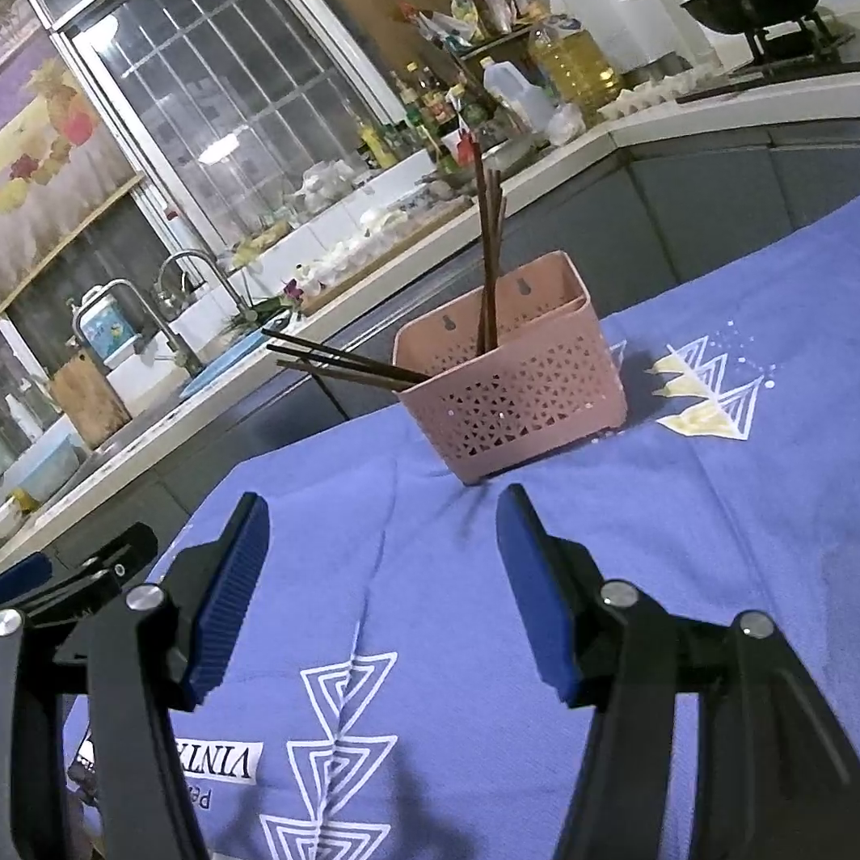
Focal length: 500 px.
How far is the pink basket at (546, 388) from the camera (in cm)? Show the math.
Actual size ~ 15.6 cm
Edges: (407, 407), (601, 333)
Apparent size = sqrt((601 - 407)**2 + (407 - 333)**2) = 208 px
Distance from the camera = focal length * actual size / apparent size = 500 * 15.6 / 208 = 37.5 cm
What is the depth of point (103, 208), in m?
1.269
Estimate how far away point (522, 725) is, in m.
0.208
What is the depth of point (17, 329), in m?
1.343
